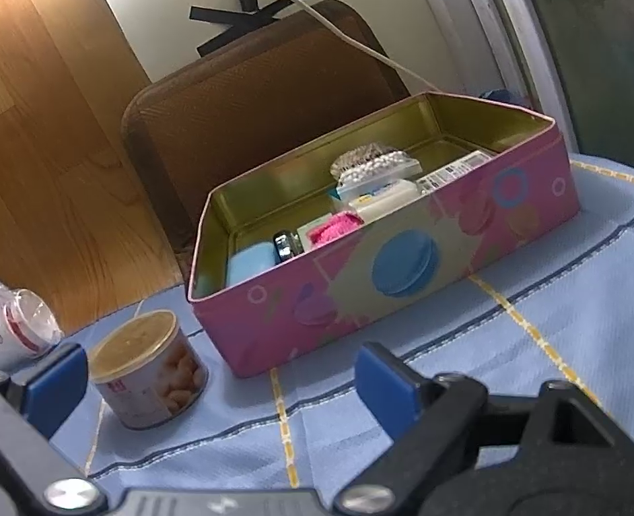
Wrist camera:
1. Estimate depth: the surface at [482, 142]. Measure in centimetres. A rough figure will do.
49 cm
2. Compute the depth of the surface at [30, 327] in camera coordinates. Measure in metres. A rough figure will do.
0.54 m
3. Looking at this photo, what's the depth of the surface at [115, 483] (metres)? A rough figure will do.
0.28 m
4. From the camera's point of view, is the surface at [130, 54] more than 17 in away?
Yep
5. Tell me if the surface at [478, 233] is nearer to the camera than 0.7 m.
Yep
